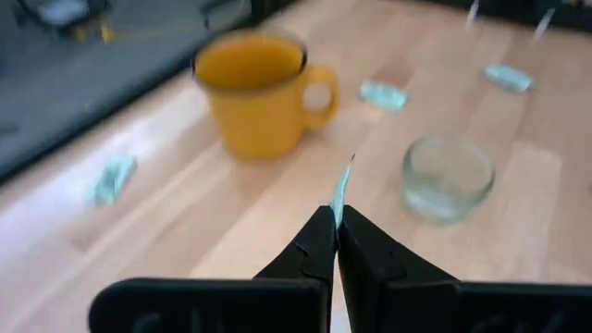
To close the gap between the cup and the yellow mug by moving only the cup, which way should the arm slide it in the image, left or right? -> left
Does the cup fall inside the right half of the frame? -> yes
